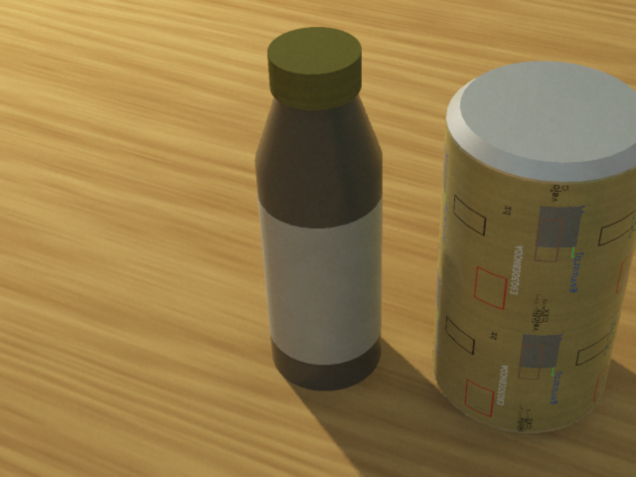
Question: Which one's nearer, the surface at (194, 127) or the can at (534, 242)? Answer in JSON.
Answer: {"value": "can at (534, 242)"}

Question: Depth reading at the bottle at (320, 212)? Report lengths in centimetres. Answer in JSON.
Answer: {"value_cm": 33.9}

Question: How far is the surface at (482, 244) from where the picture was taken? Report lengths in centimetres. Answer in JSON.
Answer: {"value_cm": 32.5}

Question: Tell me the distance from the viewpoint to the surface at (423, 85). Report lengths in centimetres. Answer in JSON.
Answer: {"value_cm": 56.3}

Question: i need the depth for the surface at (484, 405)
Report lengths in centimetres. Answer in JSON.
Answer: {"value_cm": 36.9}

Question: Tell me the distance between the camera and the surface at (280, 336). Report lengths in centimetres. Answer in JSON.
Answer: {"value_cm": 38.7}

Question: From this vantage point, how far off is the surface at (392, 396)? Report lengths in centimetres. Answer in JSON.
Answer: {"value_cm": 39.3}

Question: Is it more than 50 cm from the camera to the surface at (302, 281)? Answer in JSON.
Answer: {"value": false}

